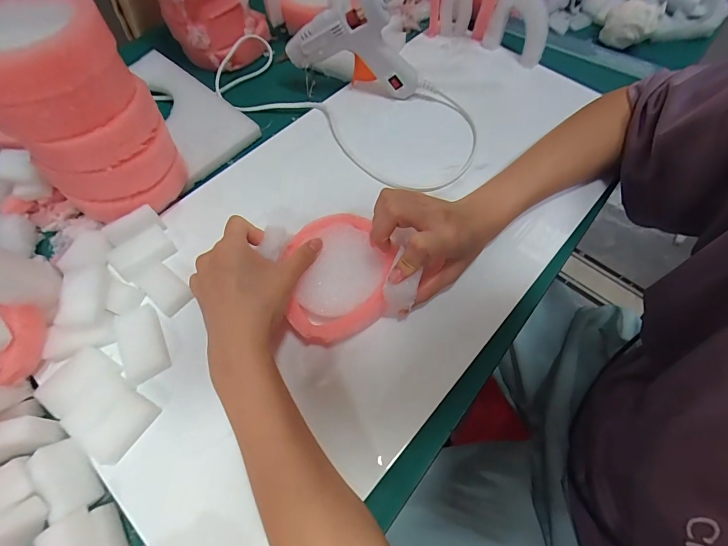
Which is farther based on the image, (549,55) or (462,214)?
(549,55)

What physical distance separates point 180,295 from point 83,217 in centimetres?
12.4

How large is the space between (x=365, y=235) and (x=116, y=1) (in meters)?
0.459

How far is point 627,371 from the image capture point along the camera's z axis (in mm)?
403

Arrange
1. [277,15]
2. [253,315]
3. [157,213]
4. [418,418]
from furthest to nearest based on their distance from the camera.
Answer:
[277,15] → [157,213] → [418,418] → [253,315]

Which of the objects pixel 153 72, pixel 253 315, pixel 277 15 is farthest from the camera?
pixel 277 15

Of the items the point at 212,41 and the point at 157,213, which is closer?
the point at 157,213

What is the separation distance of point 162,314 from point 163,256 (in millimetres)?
54

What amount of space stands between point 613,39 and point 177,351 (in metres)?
0.623

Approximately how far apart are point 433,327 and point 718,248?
211mm

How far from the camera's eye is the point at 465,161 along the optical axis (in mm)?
378

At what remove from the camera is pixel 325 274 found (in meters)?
0.293

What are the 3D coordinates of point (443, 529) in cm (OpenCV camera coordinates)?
(7.6, 24.3, 34.6)

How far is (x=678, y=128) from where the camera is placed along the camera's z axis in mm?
280

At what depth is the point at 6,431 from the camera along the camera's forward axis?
0.229 meters

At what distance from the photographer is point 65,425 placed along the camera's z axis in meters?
0.250

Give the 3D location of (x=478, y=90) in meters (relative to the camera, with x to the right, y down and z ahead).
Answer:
(0.134, -0.213, 0.427)

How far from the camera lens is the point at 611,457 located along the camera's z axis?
0.351m

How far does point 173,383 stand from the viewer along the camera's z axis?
0.276 meters

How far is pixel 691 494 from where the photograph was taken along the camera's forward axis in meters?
0.216

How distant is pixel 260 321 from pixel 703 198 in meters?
0.357

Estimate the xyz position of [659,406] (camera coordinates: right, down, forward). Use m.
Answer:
(0.223, 0.101, 0.276)

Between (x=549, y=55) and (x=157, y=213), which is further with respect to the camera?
(x=549, y=55)
